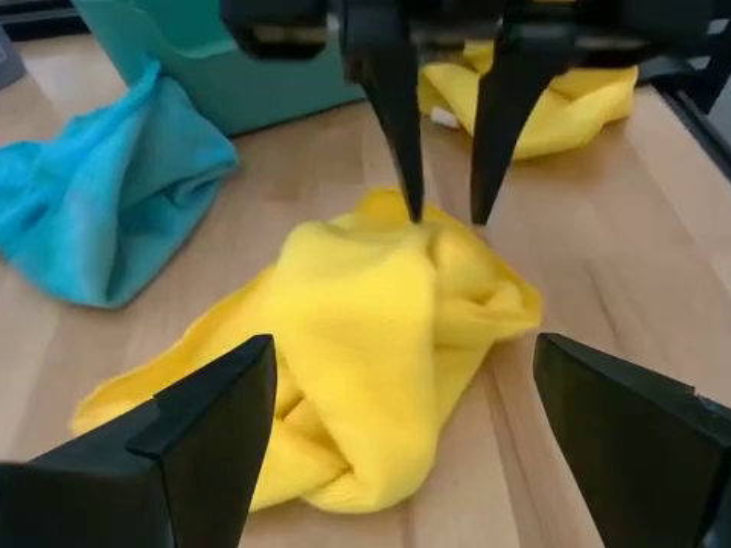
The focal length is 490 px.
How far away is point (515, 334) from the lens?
0.757 feet

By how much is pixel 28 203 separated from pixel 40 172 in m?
0.022

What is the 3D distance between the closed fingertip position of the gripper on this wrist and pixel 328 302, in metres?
0.098

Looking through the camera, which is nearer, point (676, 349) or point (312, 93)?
point (676, 349)

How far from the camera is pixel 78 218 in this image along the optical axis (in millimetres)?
279

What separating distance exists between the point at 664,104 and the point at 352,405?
0.356m

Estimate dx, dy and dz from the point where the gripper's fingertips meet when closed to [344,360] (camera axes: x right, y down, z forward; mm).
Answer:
(-17, 15, 91)

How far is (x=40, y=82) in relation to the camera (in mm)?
488

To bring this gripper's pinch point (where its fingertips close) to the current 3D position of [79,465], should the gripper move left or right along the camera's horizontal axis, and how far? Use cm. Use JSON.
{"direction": "left", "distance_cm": 4.2}

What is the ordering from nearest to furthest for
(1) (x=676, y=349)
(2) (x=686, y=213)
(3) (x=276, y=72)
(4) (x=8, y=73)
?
(1) (x=676, y=349), (2) (x=686, y=213), (3) (x=276, y=72), (4) (x=8, y=73)

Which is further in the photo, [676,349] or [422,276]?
[676,349]

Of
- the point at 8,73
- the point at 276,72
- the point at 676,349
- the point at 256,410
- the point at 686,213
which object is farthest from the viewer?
the point at 8,73

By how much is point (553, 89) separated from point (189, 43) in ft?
1.098

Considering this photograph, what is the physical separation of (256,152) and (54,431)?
0.234 meters

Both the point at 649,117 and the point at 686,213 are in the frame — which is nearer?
the point at 686,213

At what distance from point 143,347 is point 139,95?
0.151 metres

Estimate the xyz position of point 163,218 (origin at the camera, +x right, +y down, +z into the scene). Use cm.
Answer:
(-13.1, -3.6, 31.8)

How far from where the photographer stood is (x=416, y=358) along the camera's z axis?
0.198 m

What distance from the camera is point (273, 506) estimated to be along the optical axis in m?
0.216

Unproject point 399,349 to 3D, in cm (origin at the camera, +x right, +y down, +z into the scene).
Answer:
(1.4, 3.0, 19.7)

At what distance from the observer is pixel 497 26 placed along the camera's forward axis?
0.206 m

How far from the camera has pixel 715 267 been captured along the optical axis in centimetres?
28.1

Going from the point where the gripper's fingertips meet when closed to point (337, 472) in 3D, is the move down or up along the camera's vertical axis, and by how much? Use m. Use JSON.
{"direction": "down", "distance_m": 0.059}

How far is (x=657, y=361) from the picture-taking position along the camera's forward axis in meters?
0.246

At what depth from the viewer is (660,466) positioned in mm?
69

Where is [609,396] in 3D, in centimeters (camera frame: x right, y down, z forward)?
(3.9, 2.0, 7.9)

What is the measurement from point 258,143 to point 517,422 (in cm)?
28.2
